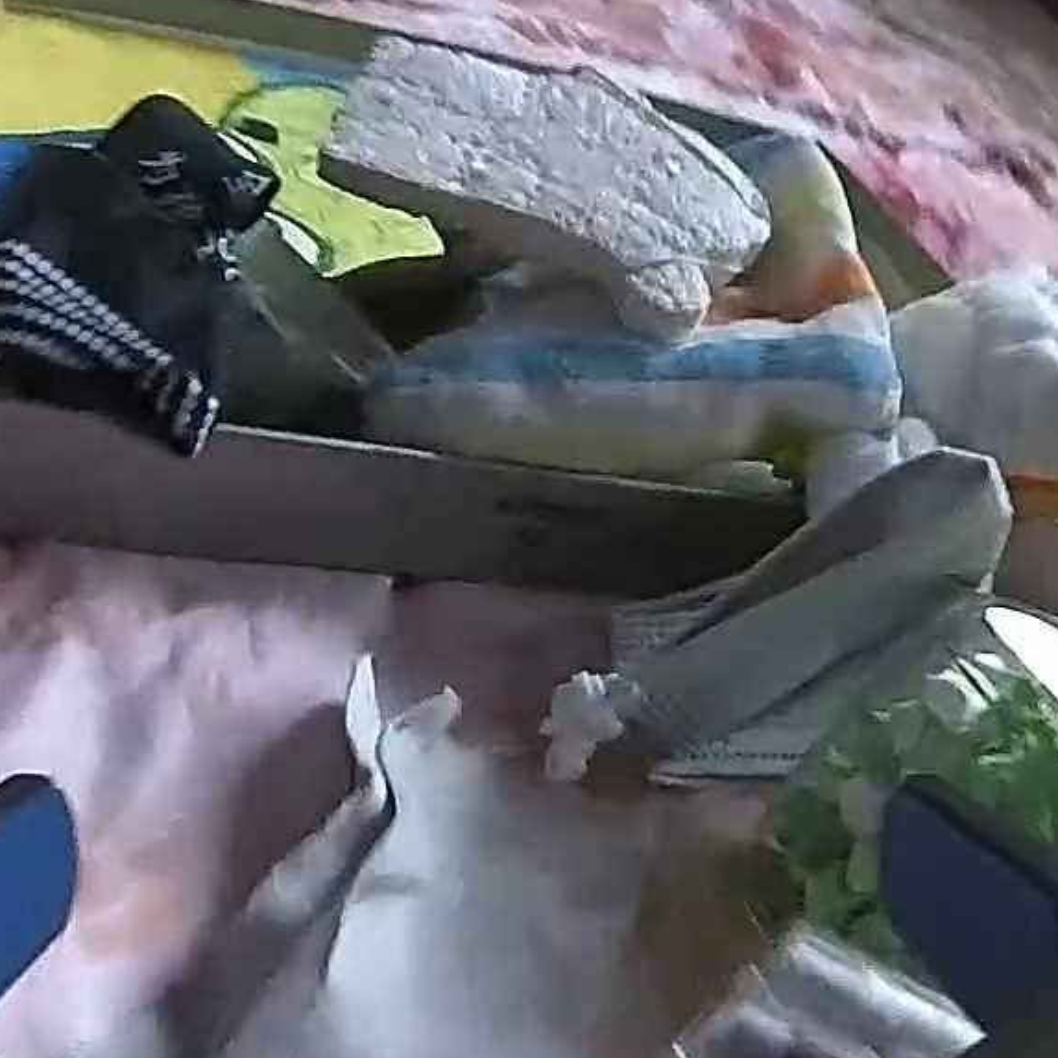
For the part of the shallow cardboard box at column 281, row 492 to be deleted by the crop, which half of the frame should be trimmed off, left or right?
1. left
2. right
-> 1
A speaker who always confuses left and right asks for 'the right one' of the black striped sock at column 96, row 279 and the grey sponge in this picture. Which do they actually want, the black striped sock at column 96, row 279 or the grey sponge?
1. the black striped sock
2. the grey sponge
-> 1
Going from the top of the image toward the bottom, which do you get to later: the grey-white sock at column 817, row 630 or the grey sponge?
1. the grey-white sock
2. the grey sponge
-> 1
In the horizontal range covered by the grey sponge and the grey-white sock at column 817, row 630, is the grey-white sock at column 817, row 630 at the left or right end?
1. right
2. left
-> 1
For an observer opposite the camera and looking at it, does the black striped sock at column 96, row 279 appear to the left of the grey-white sock at column 817, row 630?
1. yes
2. no
-> 2
